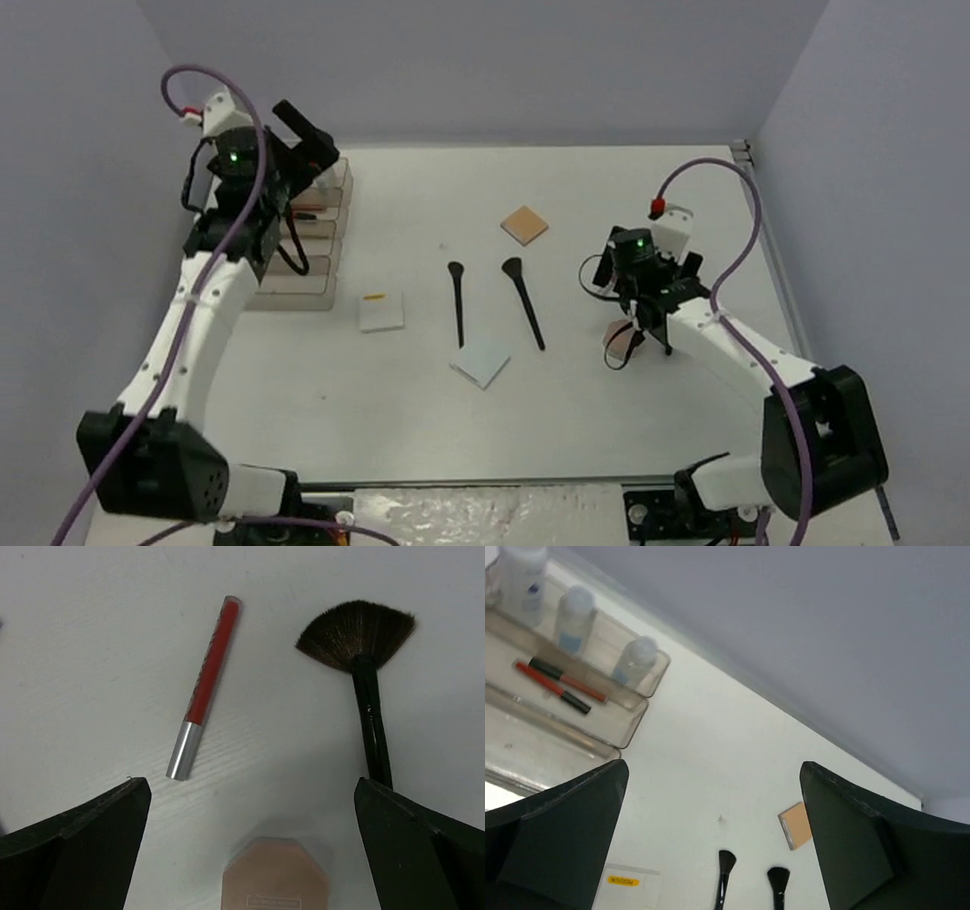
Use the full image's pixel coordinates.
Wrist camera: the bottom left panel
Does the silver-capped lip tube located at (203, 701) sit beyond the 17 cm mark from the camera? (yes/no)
Yes
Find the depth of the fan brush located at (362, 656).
23.9 cm
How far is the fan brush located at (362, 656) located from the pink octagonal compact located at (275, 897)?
16.2 cm
